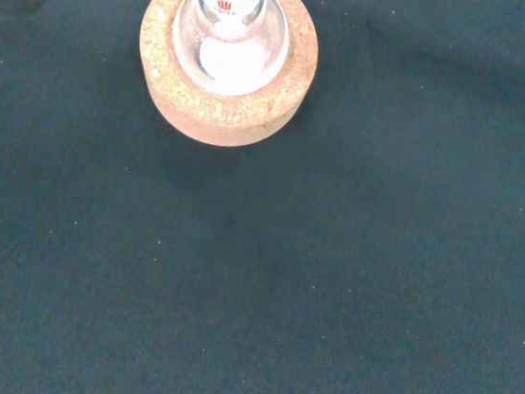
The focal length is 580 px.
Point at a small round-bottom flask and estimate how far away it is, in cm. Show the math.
Pixel: (231, 29)
Edge pixels: (176, 17), (285, 17)
Span in the image = 285 − 176 = 109 px
Actual span ≈ 4.6 cm
Distance = focal length × actual span / span in the image = 580 × 4.6 / 109 = 24.5 cm
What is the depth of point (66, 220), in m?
0.256
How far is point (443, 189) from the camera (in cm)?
28.4
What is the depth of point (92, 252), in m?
0.254
